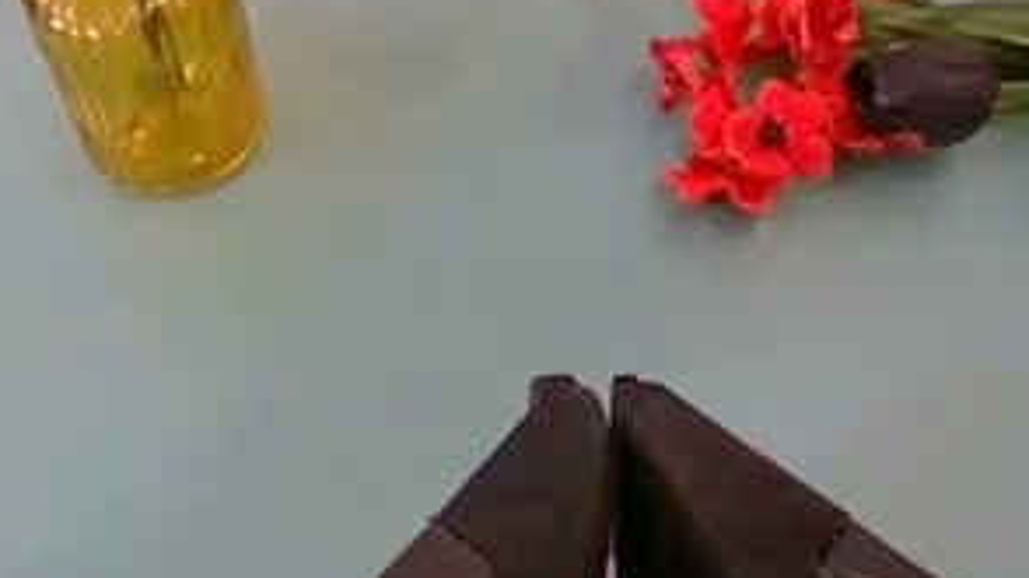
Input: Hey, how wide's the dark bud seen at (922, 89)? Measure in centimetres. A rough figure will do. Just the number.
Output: 4
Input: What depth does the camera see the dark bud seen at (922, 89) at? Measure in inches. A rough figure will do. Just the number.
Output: 14
